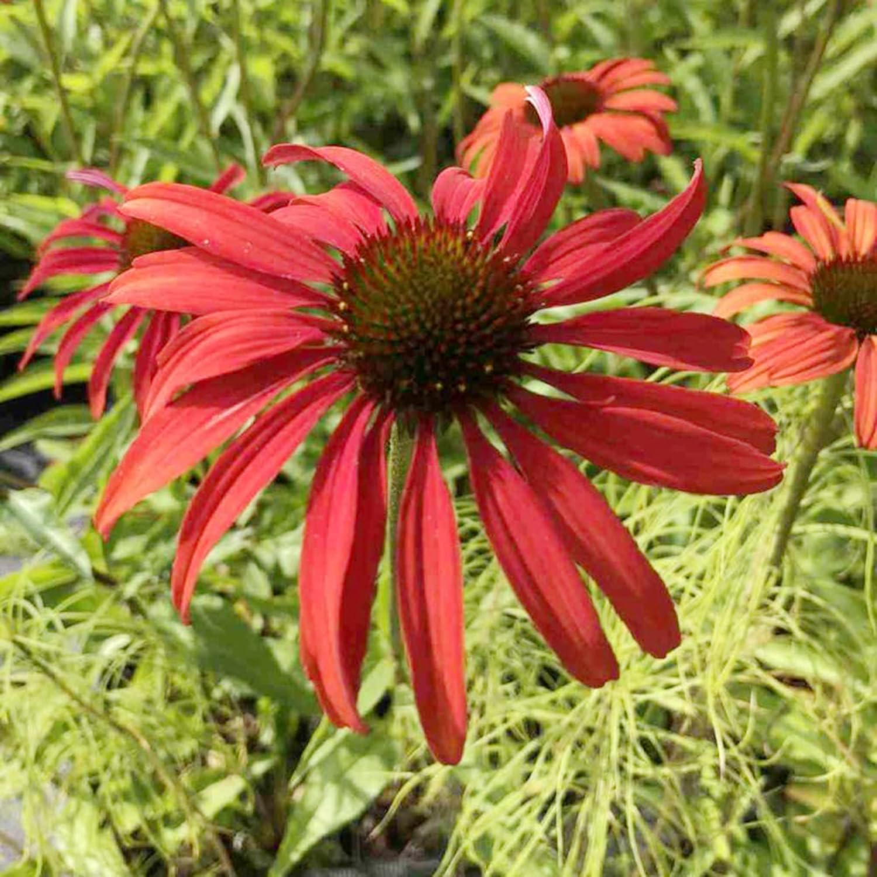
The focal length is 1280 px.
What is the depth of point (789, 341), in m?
0.230
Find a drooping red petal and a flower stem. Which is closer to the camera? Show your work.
Drooping red petal: at (433, 601), depth ~ 17.8 cm
Flower stem: at (808, 459), depth ~ 24.0 cm
Compare the depths: 17.8 < 24.0
Closer to the camera: drooping red petal
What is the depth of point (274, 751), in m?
0.310
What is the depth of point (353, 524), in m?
0.185
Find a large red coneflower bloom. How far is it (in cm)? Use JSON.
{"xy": [428, 378], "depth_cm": 20.5}
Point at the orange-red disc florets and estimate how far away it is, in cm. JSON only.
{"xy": [431, 317], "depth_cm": 20.8}
